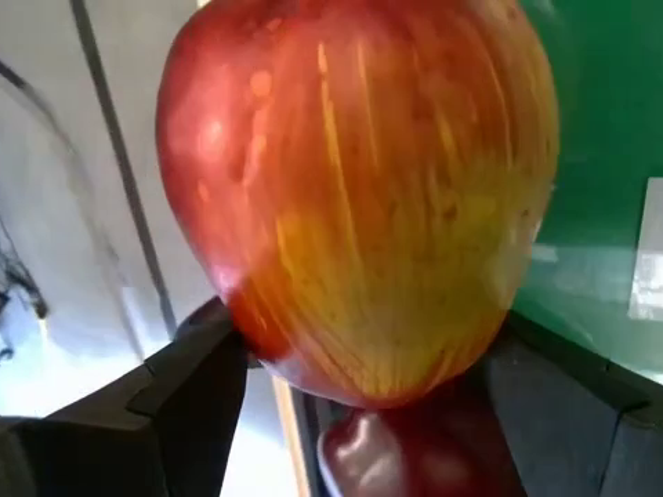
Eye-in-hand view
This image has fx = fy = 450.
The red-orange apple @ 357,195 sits 5cm from the gripper's fingertips.
